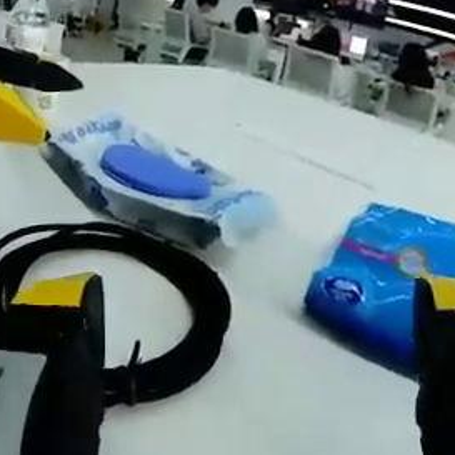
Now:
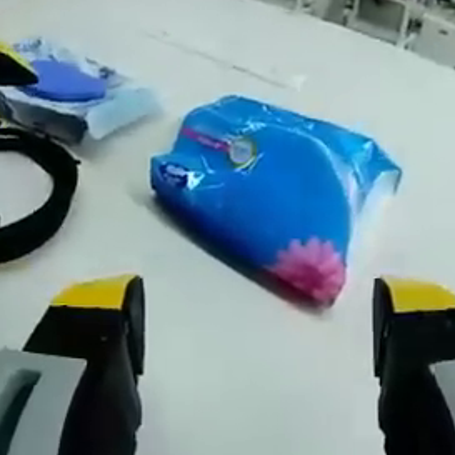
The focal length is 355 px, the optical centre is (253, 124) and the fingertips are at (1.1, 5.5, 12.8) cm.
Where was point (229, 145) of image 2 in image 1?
[397, 256]
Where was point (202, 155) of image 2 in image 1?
[366, 267]
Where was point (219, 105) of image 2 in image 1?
[380, 217]
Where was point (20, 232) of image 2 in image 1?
[171, 366]
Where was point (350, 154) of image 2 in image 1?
out of view
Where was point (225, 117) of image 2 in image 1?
[389, 228]
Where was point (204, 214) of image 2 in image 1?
[383, 328]
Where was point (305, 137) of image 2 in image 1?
out of view
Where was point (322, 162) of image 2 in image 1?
out of view
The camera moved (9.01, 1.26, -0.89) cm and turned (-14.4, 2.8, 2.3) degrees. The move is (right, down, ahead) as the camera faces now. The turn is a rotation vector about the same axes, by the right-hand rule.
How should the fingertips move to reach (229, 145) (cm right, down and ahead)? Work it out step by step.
Match in image 1: (397, 256)
Lens distortion: too large to triangulate
Depth by eye ~ 20.4 cm
Right of the camera = (x - centre x) * depth / focal length = (229 - 253) * 20.4 / 355 = -1.4 cm
Down from the camera = (y - centre y) * depth / focal length = (145 - 124) * 20.4 / 355 = 1.2 cm
Offset = (right, down, depth) - fingertips = (-1.4, 1.2, 20.4) - (1.1, 5.5, 12.8) = (-2.5, -4.3, 7.6) cm
Would the fingertips close on that exact spot? no
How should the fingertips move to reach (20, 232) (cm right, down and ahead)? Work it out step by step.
Match in image 1: (171, 366)
Lens distortion: too large to triangulate
Depth by eye ~ 15.6 cm
Right of the camera ~ -12.7 cm
Down from the camera ~ 5.9 cm
Offset = (right, down, depth) - fingertips = (-12.7, 5.9, 15.6) - (1.1, 5.5, 12.8) = (-13.8, 0.4, 2.8) cm
Would the fingertips close on that exact spot? no
